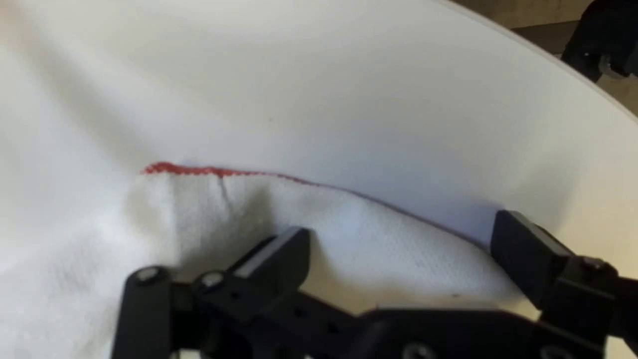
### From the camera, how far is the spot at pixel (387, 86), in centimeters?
Looks like 13.2 centimetres.

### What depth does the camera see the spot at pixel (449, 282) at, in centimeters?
About 14.6 centimetres from the camera.

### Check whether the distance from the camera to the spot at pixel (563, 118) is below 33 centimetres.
yes

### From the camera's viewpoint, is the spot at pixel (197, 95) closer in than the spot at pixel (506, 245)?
yes

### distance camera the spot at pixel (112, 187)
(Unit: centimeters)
13.0 centimetres from the camera.

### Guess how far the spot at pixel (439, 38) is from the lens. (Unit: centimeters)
Maybe 12.9 centimetres.

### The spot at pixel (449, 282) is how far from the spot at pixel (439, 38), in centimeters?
It's about 9.3 centimetres.

